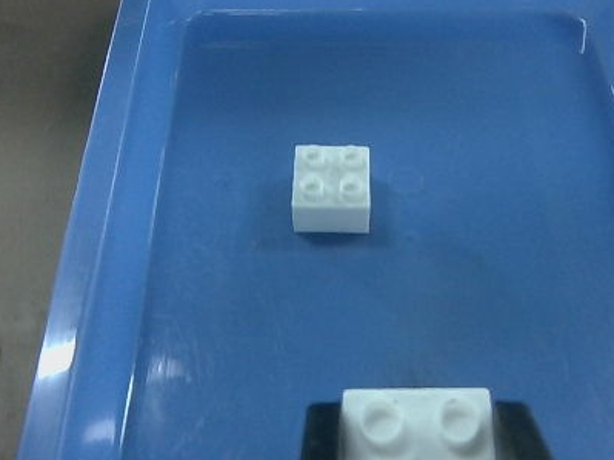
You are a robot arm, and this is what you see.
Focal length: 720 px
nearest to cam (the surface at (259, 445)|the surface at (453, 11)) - The surface at (259, 445).
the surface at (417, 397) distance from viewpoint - 156 mm.
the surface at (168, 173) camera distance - 327 mm.
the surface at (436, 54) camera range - 363 mm.
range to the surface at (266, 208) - 315 mm.
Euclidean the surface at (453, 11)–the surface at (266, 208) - 160 mm.
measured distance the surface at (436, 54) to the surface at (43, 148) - 197 mm.
